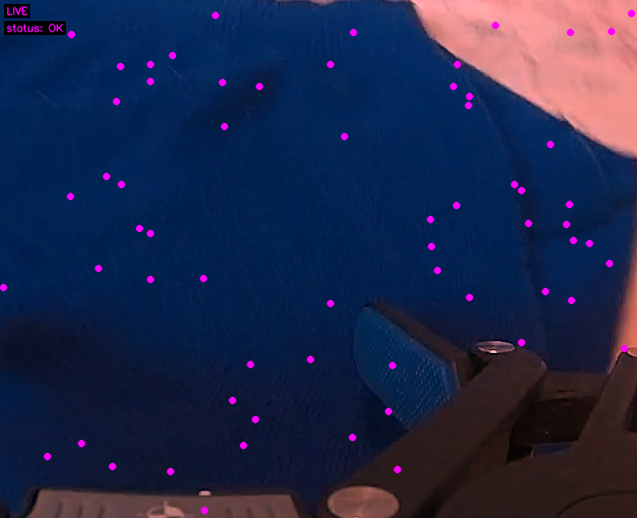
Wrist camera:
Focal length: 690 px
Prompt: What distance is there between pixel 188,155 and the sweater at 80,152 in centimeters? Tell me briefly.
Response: Roughly 3.2 centimeters.

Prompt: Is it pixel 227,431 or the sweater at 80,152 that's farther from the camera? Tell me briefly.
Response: It would be the sweater at 80,152.

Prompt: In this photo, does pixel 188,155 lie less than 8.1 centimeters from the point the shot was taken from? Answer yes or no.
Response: no

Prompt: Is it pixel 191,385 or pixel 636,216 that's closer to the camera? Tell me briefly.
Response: Closer: pixel 191,385

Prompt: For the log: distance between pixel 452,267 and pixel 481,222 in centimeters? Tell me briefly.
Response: approx 2.2 centimeters

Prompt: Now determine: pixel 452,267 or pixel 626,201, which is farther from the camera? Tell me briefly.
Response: Pixel 626,201 lies farther out.

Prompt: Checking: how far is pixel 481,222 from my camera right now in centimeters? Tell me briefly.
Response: I'd estimate 20.9 centimeters.

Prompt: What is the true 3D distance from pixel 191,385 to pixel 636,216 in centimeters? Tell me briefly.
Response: Approximately 16.6 centimeters.

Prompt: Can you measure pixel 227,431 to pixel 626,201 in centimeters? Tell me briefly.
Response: About 16.3 centimeters, straight-line.

